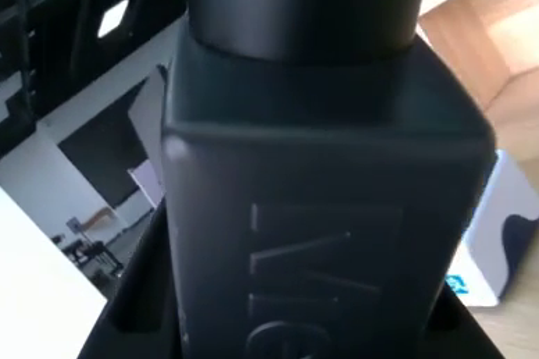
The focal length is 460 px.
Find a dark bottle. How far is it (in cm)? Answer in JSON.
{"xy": [329, 141], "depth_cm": 4.9}
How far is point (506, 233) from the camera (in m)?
0.338
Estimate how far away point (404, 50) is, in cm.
6.2
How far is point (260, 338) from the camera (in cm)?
6.8
